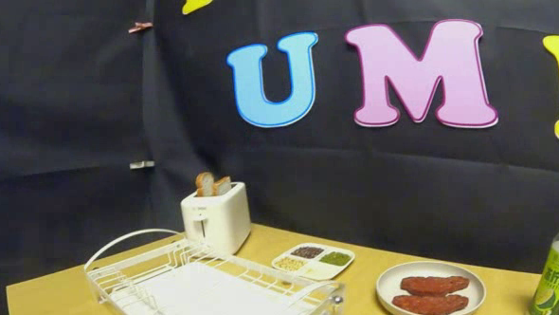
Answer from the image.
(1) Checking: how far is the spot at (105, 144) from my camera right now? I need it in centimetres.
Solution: 103.5 centimetres.
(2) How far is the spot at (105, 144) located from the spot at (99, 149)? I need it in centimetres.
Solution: 3.4 centimetres.
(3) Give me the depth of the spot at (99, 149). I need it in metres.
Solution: 1.012 metres.
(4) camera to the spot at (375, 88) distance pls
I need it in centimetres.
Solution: 71.0 centimetres.
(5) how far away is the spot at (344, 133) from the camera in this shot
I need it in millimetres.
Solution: 766 millimetres.
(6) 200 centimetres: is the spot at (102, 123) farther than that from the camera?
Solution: No.
